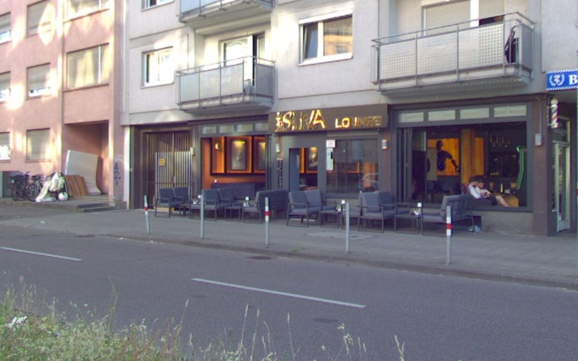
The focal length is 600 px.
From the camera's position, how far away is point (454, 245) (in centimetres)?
1233

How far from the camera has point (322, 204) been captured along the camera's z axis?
16696 mm

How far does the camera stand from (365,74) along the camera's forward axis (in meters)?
15.8

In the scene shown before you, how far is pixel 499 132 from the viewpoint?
2026 centimetres

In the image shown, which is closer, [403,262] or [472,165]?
[403,262]

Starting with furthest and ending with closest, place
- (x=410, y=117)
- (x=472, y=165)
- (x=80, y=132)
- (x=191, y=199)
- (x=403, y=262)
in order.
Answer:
1. (x=80, y=132)
2. (x=191, y=199)
3. (x=472, y=165)
4. (x=410, y=117)
5. (x=403, y=262)

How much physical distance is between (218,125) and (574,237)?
11.1m

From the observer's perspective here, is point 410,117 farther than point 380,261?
Yes

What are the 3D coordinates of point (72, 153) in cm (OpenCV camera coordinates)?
(-920, -111, 2529)

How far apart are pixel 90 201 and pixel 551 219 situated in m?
17.1

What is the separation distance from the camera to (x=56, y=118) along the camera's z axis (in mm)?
25977

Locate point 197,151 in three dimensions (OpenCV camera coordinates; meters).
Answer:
(-3.11, -0.96, 20.31)

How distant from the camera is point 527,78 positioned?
1302 centimetres

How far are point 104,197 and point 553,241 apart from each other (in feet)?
63.0

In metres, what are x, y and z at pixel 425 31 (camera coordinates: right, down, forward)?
(3.50, -3.73, 15.37)

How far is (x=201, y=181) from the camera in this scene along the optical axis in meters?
20.3

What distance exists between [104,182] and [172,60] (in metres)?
7.42

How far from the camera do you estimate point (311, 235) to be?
1426cm

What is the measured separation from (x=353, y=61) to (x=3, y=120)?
20.4 m

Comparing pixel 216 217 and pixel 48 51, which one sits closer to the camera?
pixel 216 217

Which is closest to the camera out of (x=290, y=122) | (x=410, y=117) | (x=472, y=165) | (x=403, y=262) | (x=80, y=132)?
(x=403, y=262)

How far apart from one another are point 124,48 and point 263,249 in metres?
13.4

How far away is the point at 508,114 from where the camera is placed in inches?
542
